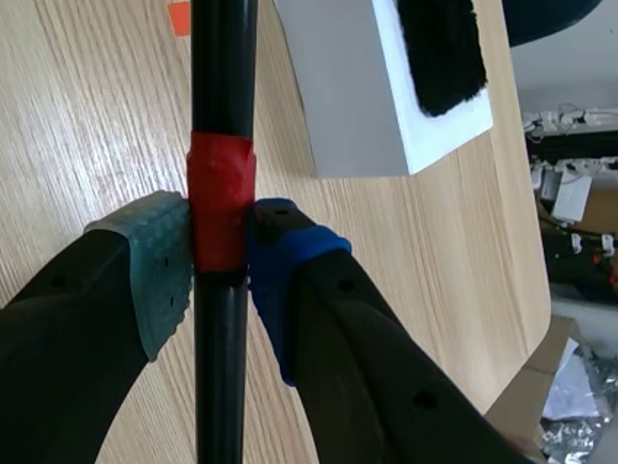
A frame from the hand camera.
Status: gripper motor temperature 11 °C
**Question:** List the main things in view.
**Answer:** gripper fingers, black rod with red band, grey and white box, black fuzzy item, wooden table, cardboard box, cables

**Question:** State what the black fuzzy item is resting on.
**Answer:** The black fuzzy item is on the white face of the box.

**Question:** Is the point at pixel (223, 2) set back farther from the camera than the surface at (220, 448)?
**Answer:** No.

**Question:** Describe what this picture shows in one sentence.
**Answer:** A gripper with one teal and one blue fingertip holds a black rod by a red band above a wooden table, with a grey and white box nearby and clutter off to the side.

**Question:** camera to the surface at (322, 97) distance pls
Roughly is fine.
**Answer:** 15 inches.

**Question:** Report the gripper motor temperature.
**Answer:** 11 °C

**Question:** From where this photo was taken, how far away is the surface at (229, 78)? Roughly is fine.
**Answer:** 4 inches.

